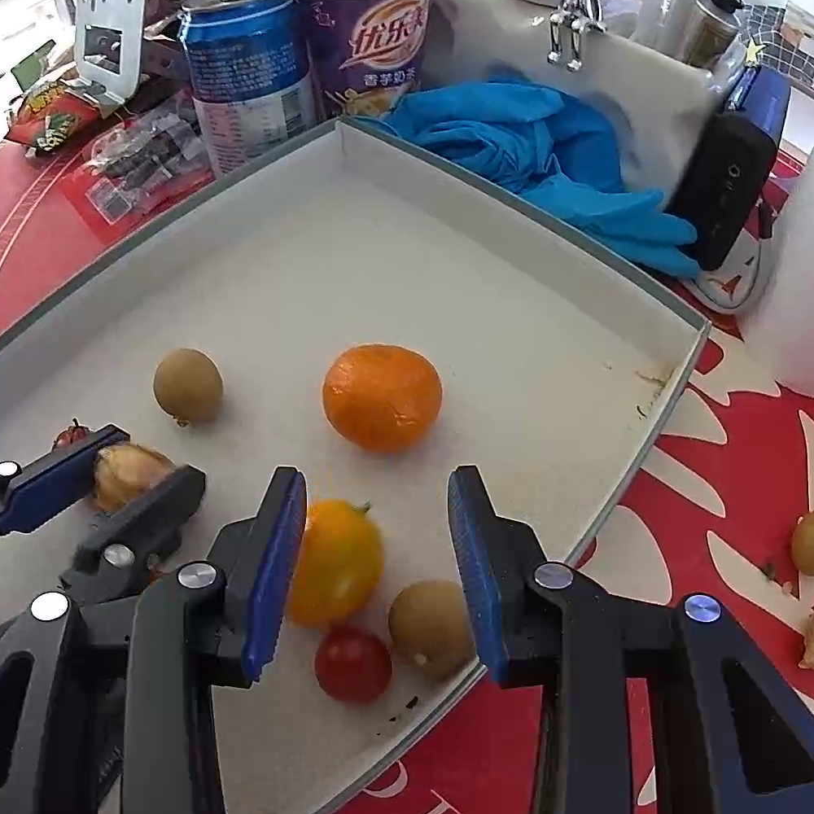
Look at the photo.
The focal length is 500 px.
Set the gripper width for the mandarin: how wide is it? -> 1.5in
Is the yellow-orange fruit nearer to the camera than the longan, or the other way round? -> the yellow-orange fruit
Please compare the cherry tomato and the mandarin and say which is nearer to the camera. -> the cherry tomato
